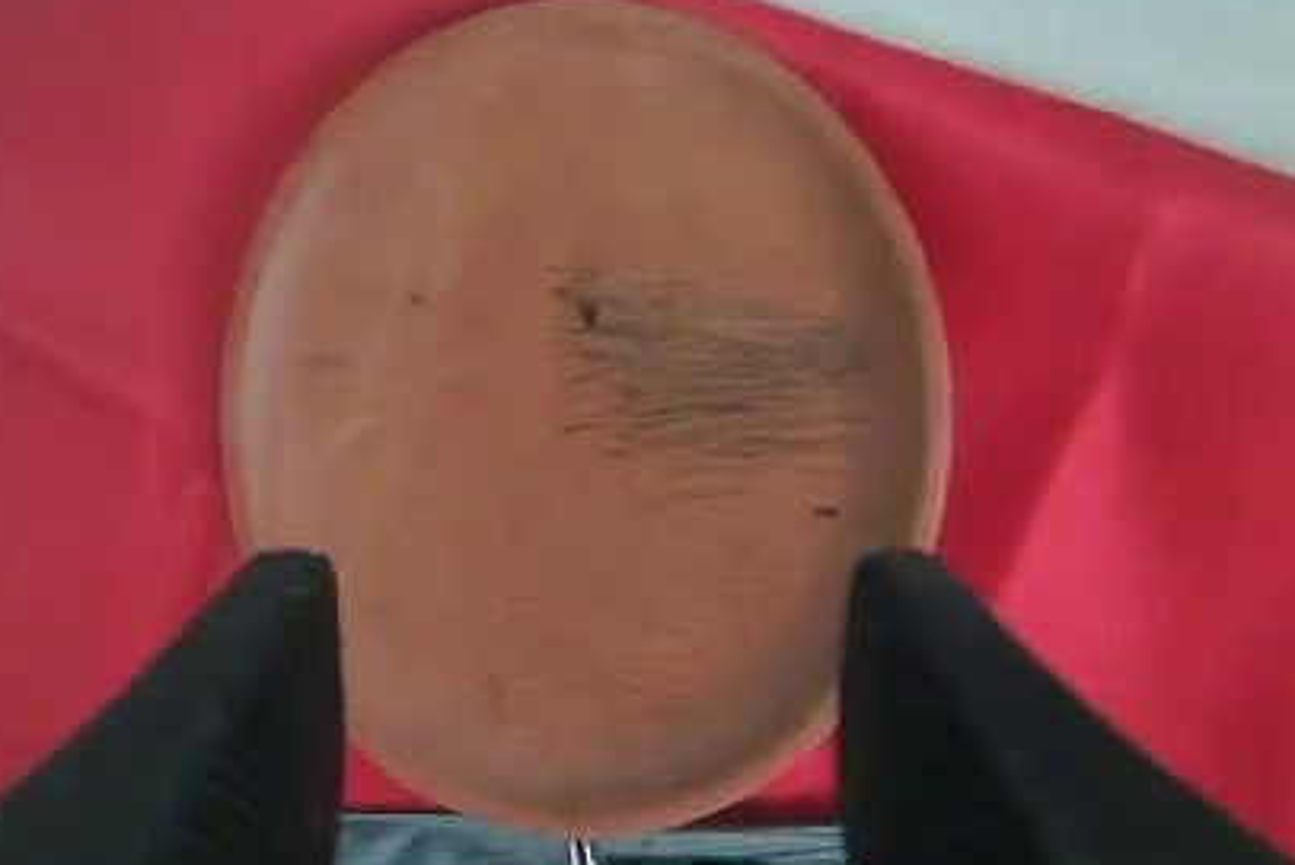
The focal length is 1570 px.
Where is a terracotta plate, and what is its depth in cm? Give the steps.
Position in the image: (585, 346)
Opposite edges: (387, 768), (770, 57)
Apparent span = √((770 − 387)² + (768 − 57)²) = 808 px
Physical span ≈ 15.0 cm
Distance = focal length × physical span / apparent span = 1570 × 15.0 / 808 = 29.1 cm
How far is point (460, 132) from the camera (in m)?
0.304
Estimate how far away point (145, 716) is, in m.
0.090
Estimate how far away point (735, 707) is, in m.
0.265
